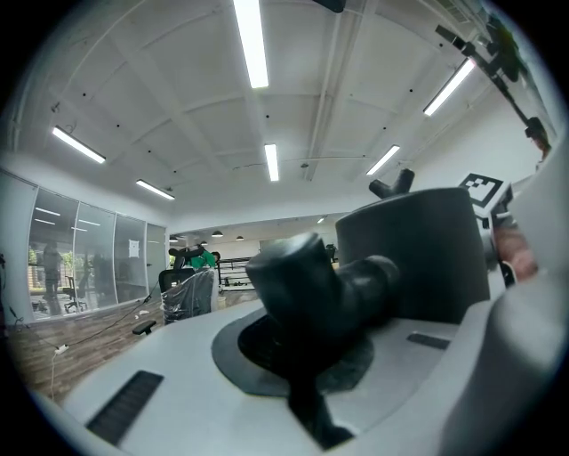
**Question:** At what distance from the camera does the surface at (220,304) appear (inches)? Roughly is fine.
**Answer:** approx. 89 inches

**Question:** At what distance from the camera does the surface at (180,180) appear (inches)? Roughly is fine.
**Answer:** approx. 141 inches

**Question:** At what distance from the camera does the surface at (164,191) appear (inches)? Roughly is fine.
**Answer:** approx. 111 inches

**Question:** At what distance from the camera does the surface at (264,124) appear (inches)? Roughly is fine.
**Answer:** approx. 92 inches

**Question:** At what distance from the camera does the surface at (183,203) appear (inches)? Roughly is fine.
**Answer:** approx. 166 inches

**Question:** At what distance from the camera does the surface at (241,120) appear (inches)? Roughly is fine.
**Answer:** approx. 87 inches

